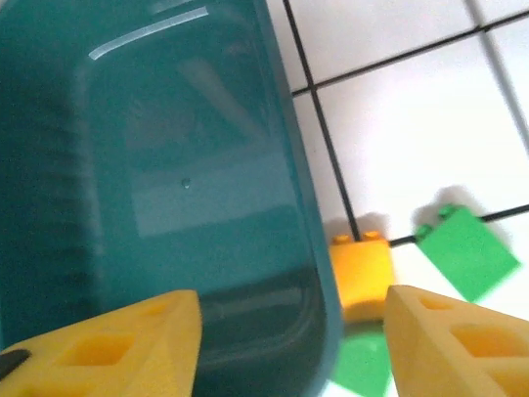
Would the gripper fingertips be able to reach the green brick at pixel (466, 252) by moving at most 20 centimeters in a straight line? (yes/no) -> Yes.
Would a person carrying the green brick at pixel (466, 252) over to the orange brick at pixel (361, 270) have to move it toward the right or the left side of the photo? -> left
Would advancing the gripper 3.7 centimeters along its pointing direction leave the fingertips short of the point level with the orange brick at pixel (361, 270)? (yes/no) -> Yes.
